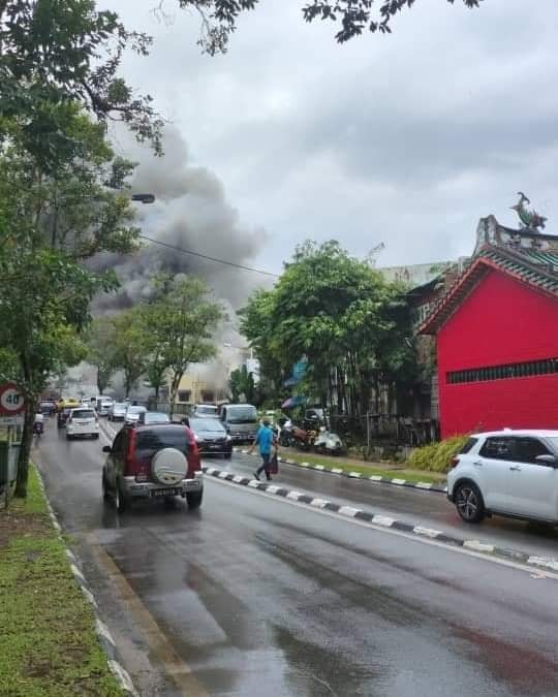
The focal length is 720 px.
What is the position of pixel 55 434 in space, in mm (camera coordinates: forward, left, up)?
(44688, 13880, -5321)

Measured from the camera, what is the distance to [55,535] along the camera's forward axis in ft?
35.0

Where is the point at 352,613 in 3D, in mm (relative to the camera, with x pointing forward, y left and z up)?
(6434, -660, -2372)

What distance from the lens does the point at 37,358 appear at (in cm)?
1411

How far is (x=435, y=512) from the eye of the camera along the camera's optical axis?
1298 centimetres

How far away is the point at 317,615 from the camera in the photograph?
6383 millimetres

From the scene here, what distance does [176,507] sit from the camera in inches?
551

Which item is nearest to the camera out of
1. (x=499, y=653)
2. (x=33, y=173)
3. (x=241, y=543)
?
(x=499, y=653)

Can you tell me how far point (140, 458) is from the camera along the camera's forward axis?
13250 millimetres

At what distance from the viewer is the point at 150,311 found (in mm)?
56344

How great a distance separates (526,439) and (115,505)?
8066 millimetres

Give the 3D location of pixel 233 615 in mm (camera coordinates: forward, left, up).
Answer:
(6473, 413, -2405)

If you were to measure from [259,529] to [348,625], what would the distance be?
5195 millimetres

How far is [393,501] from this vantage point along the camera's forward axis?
14680 mm

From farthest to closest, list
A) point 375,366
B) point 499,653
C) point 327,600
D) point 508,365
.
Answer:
1. point 375,366
2. point 508,365
3. point 327,600
4. point 499,653

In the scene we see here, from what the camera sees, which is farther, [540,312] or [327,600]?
[540,312]

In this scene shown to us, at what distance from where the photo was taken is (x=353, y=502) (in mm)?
14422

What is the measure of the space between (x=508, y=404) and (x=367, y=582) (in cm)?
1350

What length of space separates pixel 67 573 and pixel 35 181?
11.7 metres

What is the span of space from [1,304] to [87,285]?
106 cm

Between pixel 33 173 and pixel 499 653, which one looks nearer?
pixel 499 653

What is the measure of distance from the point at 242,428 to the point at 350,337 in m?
9.10
